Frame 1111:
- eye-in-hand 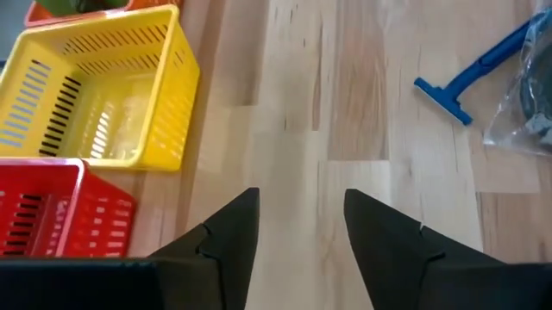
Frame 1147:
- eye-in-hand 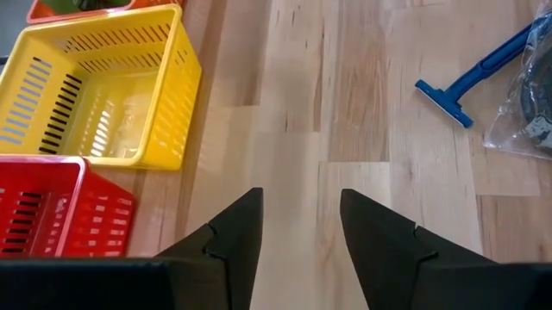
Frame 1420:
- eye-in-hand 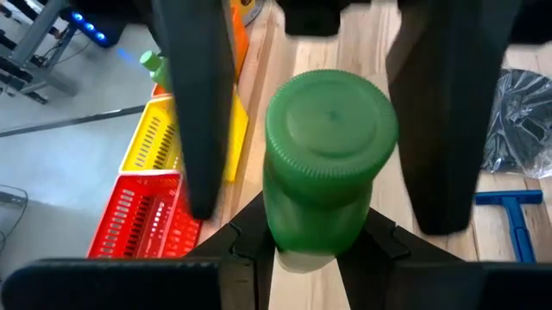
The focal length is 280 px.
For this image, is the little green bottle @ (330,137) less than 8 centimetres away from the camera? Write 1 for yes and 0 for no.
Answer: 1
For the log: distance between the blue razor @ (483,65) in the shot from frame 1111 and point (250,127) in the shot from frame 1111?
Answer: About 15.0 centimetres.
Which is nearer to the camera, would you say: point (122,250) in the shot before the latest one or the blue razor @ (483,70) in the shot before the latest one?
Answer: The blue razor @ (483,70) in the shot before the latest one.
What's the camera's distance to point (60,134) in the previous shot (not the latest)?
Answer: About 24.4 centimetres.
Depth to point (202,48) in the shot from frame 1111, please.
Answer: About 24.4 centimetres.
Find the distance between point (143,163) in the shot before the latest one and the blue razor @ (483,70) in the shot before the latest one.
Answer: About 20.5 centimetres.
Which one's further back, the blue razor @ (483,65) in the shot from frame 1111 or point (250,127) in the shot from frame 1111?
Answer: Point (250,127) in the shot from frame 1111.
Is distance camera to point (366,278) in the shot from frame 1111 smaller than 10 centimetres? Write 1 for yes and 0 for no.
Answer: 1
